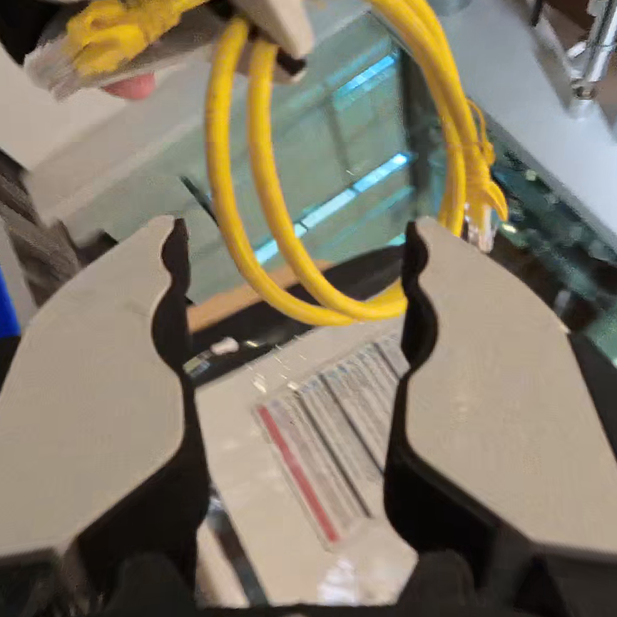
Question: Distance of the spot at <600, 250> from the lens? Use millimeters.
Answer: 3562 millimeters

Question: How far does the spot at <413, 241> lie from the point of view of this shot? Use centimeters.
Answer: 11.9 centimeters

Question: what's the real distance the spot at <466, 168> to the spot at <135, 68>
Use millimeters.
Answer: 127 millimeters

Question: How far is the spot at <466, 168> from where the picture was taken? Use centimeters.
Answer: 21.7 centimeters

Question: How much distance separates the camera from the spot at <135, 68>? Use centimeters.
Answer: 15.5 centimeters

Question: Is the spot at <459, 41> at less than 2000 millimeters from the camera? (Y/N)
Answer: N

